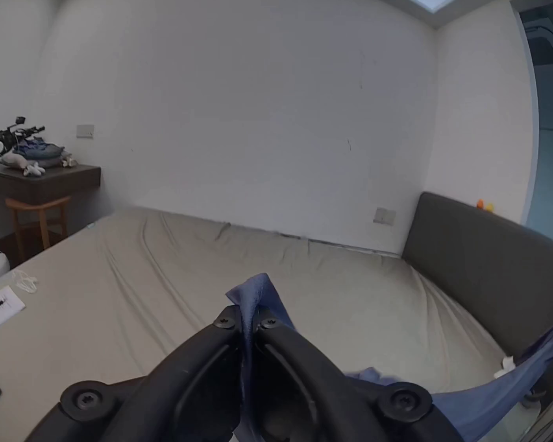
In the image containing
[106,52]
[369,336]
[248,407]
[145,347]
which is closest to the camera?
[248,407]

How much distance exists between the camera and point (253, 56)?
3.611 feet

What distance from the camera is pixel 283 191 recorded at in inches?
53.80

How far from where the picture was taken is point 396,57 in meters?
1.16

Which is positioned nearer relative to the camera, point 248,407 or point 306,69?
point 248,407

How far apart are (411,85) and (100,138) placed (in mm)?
2209

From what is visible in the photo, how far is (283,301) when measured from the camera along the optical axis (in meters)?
0.78

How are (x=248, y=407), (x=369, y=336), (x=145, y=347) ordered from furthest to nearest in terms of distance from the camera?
(x=369, y=336)
(x=145, y=347)
(x=248, y=407)

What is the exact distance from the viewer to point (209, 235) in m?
1.17

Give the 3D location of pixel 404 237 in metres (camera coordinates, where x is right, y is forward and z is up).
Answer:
(0.984, 1.553, -0.134)

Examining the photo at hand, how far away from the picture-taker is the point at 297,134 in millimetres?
1272

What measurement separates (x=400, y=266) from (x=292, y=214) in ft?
2.63

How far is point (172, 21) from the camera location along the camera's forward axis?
0.95 m

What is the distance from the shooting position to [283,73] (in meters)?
1.15

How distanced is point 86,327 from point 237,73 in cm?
140.3

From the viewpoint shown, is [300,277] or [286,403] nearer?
[286,403]

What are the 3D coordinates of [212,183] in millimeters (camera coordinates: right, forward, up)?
(-385, 1310, 226)

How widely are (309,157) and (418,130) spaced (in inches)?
33.64

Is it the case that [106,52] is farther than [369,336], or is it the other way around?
[106,52]

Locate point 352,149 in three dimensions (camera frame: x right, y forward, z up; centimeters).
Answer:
(48.6, 132.9, 44.2)

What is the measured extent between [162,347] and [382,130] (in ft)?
5.21

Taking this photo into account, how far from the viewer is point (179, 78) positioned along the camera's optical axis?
1089 millimetres

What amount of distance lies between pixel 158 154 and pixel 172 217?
0.41 m
